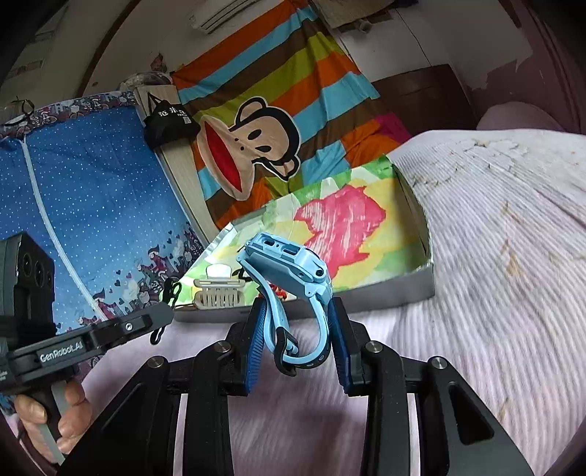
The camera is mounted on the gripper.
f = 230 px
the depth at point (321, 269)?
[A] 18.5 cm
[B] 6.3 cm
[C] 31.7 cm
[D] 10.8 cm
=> D
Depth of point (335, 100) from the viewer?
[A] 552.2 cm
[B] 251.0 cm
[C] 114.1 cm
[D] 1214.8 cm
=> C
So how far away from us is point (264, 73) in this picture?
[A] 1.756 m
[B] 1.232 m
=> B
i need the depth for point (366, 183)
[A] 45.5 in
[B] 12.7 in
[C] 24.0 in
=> B
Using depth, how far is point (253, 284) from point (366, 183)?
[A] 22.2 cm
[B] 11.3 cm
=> A
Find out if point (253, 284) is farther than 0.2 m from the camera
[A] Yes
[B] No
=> A
